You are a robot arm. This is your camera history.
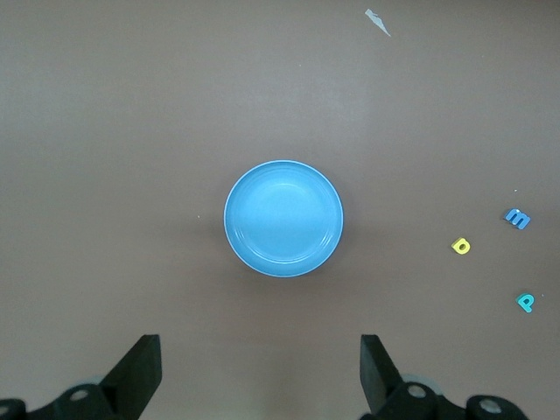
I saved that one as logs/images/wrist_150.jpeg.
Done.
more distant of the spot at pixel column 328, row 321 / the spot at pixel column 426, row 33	the spot at pixel column 328, row 321
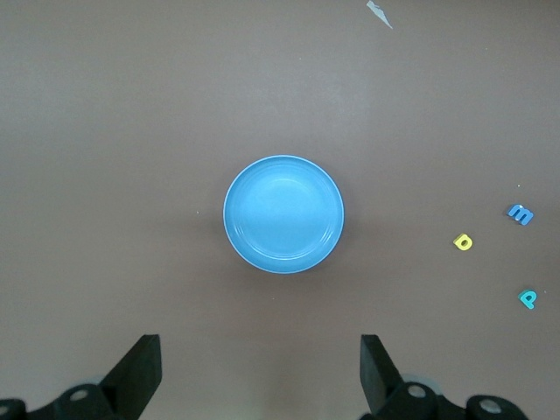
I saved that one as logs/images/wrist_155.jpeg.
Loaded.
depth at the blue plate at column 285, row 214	57.2 cm
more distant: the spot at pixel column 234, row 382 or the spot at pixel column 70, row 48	the spot at pixel column 234, row 382
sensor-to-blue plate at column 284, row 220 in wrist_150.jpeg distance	57.9 cm
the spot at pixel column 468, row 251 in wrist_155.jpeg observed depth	57.8 cm
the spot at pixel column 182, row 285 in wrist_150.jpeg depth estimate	61.3 cm
